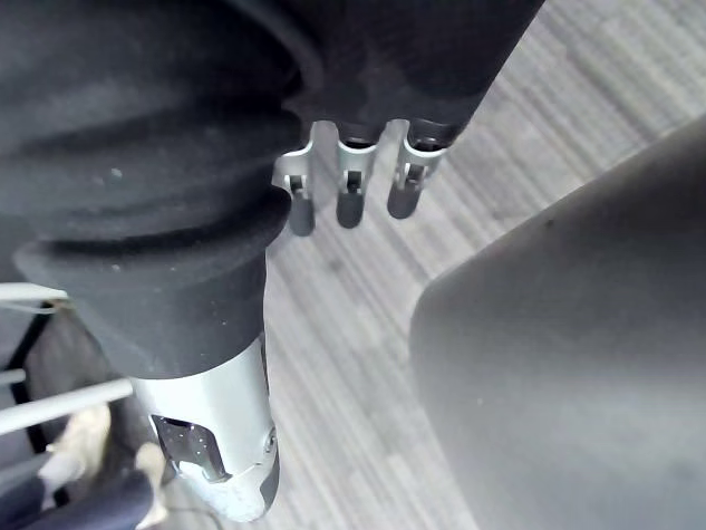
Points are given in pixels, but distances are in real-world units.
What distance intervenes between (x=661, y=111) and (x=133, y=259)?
699 millimetres

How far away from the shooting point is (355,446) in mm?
737

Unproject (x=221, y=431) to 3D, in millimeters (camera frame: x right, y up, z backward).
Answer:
(-26, -33, -65)

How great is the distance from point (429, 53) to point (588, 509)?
11.8cm

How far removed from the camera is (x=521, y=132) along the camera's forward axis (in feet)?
1.910

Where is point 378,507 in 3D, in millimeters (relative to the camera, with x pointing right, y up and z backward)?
(56, -527, -712)

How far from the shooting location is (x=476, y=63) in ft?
0.221

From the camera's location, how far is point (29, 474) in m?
0.789

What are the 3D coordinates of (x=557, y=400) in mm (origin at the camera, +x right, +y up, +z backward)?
(55, -37, -91)

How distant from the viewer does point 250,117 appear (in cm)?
4.3

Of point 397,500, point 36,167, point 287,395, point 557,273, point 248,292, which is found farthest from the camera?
point 287,395

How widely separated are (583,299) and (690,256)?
2.3cm

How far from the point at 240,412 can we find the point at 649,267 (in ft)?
0.329

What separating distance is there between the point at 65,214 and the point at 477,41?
0.071 meters

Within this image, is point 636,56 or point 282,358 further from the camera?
point 282,358

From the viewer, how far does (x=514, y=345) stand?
0.103 metres

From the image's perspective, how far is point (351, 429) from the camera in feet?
2.426

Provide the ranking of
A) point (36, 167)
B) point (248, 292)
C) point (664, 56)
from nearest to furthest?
point (36, 167) < point (248, 292) < point (664, 56)

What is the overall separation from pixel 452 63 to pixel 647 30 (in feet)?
2.235

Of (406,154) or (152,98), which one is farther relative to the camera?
(406,154)

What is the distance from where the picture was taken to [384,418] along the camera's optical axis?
70.3cm

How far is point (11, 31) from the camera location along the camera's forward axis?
0.031m

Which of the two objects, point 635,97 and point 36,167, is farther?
point 635,97
